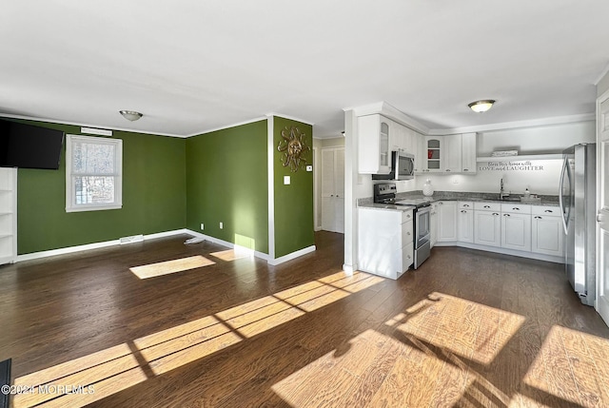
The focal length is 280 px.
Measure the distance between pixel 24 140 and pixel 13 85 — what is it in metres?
1.75

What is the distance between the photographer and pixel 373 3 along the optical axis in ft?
5.44

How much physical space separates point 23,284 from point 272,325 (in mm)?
3452

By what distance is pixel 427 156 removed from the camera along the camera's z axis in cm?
572

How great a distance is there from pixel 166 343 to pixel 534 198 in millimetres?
5892

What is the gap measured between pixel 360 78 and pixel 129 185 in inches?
205

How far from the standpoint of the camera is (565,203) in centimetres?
343

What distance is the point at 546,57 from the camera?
2.39 m

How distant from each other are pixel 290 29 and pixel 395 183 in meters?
3.78

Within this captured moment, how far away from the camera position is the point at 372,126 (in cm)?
388

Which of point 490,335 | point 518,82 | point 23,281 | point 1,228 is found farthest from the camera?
point 1,228

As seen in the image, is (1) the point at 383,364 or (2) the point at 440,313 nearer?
(1) the point at 383,364

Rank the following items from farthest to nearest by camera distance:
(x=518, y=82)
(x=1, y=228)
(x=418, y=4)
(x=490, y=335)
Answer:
(x=1, y=228) > (x=518, y=82) > (x=490, y=335) > (x=418, y=4)

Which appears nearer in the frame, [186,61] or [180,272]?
[186,61]

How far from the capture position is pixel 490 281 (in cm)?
364

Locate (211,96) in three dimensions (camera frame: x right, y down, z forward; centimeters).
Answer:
(-115, -133, 348)

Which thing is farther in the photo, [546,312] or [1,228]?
[1,228]

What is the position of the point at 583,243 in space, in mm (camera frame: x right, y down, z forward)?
(2998, 429, 3027)

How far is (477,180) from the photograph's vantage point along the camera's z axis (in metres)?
5.63

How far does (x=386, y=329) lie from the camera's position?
2.52 m

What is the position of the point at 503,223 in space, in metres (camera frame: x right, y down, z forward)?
(3.37, 0.34, 4.77)

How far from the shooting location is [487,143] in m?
5.44

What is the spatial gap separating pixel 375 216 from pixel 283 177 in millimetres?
1598
